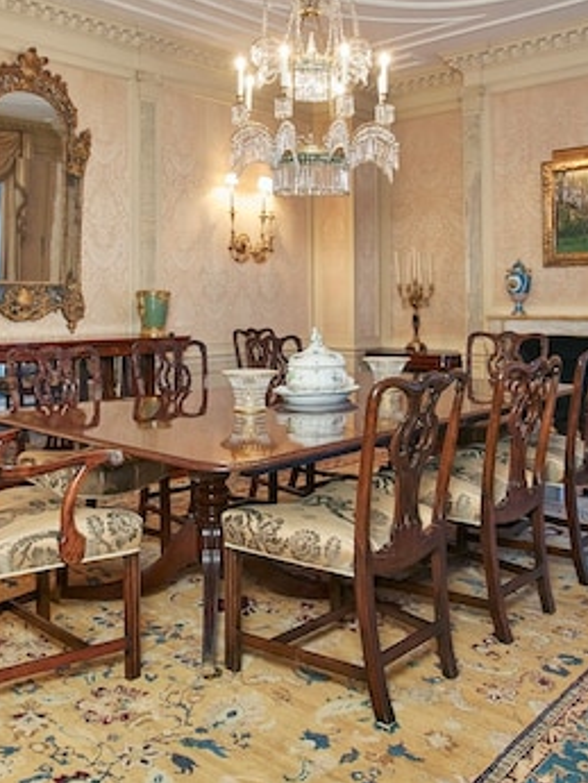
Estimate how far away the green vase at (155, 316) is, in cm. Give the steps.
Edge pixels: (153, 289), (153, 337)
Actual size: about 34.8 cm
Size in pixels = 337 - 289 = 48 px
Focal length: about 790 px
Depth = focal length * actual size / size in pixels = 790 * 34.8 / 48 = 572.7 cm
